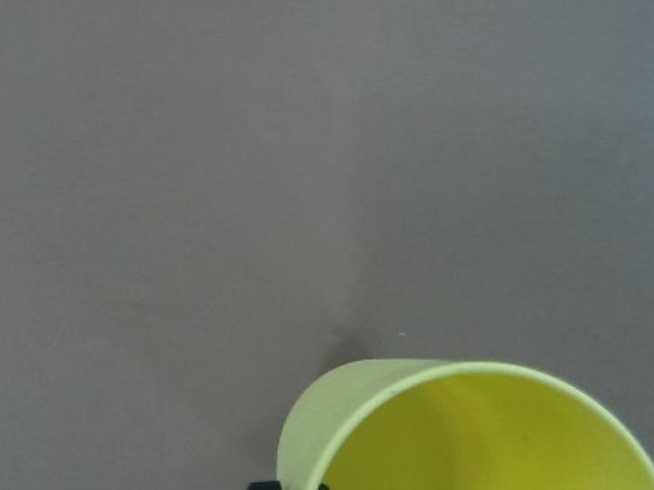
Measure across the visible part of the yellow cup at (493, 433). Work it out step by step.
True size ≈ 9.1 cm
Endpoints: (282, 433), (628, 433)
Size in the image = 628 - 282 = 346 px
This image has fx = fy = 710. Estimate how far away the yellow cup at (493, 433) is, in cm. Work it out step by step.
Depth = focal length × true size / size in the image = 710 × 9.1 / 346 = 18.7 cm
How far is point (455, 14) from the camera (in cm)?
24.6
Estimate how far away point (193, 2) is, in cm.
23.4
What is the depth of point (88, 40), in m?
0.228
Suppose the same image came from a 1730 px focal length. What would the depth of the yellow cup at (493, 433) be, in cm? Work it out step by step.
Depth = focal length × true size / size in the image = 1730 × 9.1 / 346 = 45.5 cm
